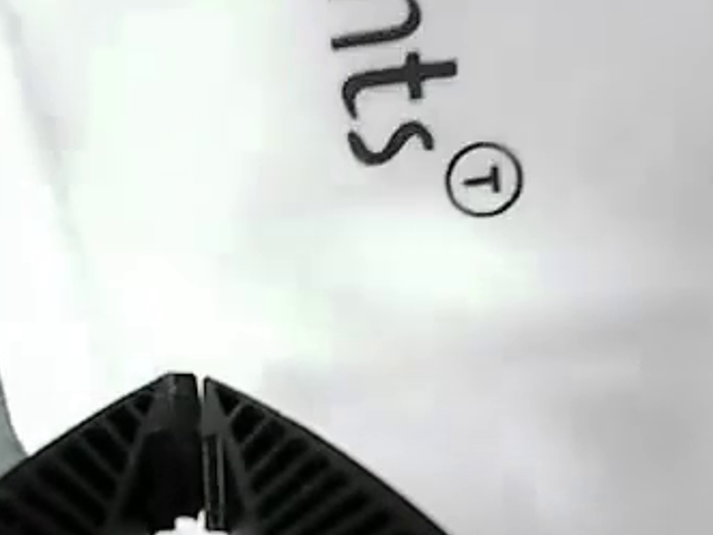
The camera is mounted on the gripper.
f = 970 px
Between the spot at pixel (x=690, y=271) and the spot at pixel (x=233, y=482), the one more in the foreground is the spot at pixel (x=233, y=482).
In this photo, of the spot at pixel (x=533, y=37) and the spot at pixel (x=422, y=420), the more distant one is the spot at pixel (x=422, y=420).
The scene depth at the spot at pixel (x=233, y=443) is 0.111m.
Measured from the camera, the farther of the spot at pixel (x=89, y=518) and the spot at pixel (x=449, y=1) is the spot at pixel (x=449, y=1).
The real-world distance between the spot at pixel (x=690, y=271) and the spot at pixel (x=233, y=482) is approximately 0.096m.
